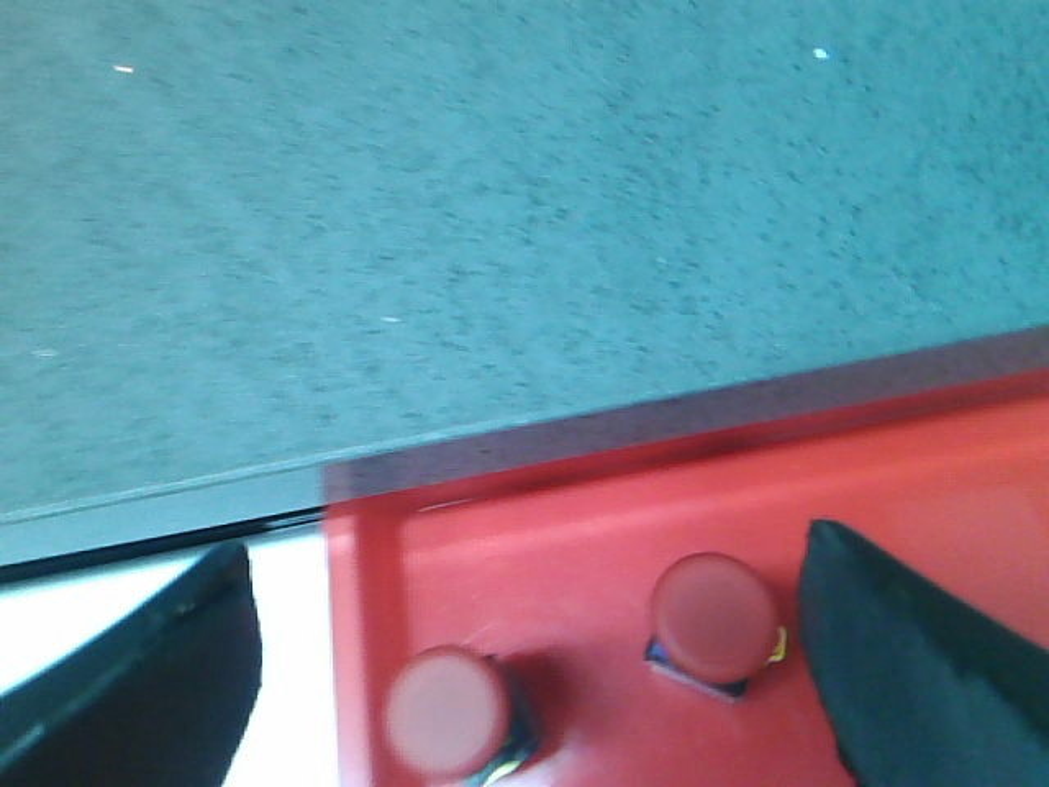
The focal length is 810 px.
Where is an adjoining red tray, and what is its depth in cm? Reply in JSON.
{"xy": [530, 566], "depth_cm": 32.8}
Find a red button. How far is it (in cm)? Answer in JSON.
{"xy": [715, 622], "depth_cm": 23.6}
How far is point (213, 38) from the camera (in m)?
0.347
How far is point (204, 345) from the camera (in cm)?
28.3
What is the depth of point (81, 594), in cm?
35.5
